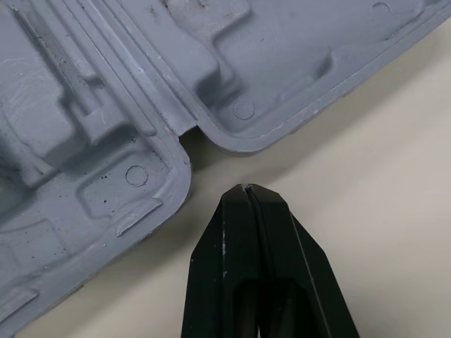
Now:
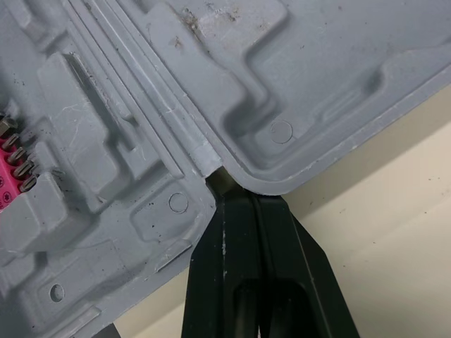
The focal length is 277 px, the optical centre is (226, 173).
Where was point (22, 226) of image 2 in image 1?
out of view
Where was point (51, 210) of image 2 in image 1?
out of view
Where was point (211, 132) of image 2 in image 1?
moved
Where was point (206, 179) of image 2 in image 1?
moved
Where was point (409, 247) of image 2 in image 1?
out of view
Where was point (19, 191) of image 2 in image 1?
out of view
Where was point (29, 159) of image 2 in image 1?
out of view
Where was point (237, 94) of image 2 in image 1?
moved
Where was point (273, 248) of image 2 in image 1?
on the gripper
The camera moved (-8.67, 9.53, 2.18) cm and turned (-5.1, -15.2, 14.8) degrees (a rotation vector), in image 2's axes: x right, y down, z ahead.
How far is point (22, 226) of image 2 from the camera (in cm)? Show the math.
Match in image 1: out of view, so can't triangulate
Estimated depth: about 11.0 cm
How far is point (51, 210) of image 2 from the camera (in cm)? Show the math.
Match in image 1: out of view, so can't triangulate
Estimated depth: about 10.7 cm
